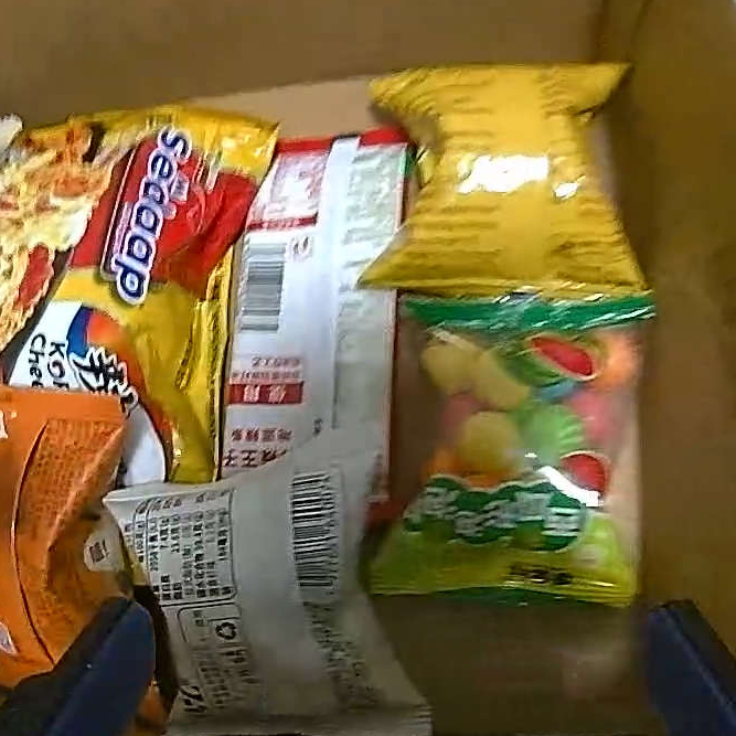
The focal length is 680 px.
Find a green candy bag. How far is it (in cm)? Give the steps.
Pixel: (508, 515)
Opposite edges: (502, 597), (520, 297)
Size in the image = √((520 - 502)² + (597 - 297)²) = 301 px
Physical size ≈ 8.6 cm
Depth = focal length × physical size / size in the image = 680 × 8.6 / 301 = 19.4 cm
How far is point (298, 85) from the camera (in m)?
0.240
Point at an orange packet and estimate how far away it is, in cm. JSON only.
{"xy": [29, 455], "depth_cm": 17.9}
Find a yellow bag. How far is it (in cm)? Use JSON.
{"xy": [513, 211], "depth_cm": 18.1}
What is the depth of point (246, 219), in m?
0.228
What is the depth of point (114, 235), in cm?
19.8
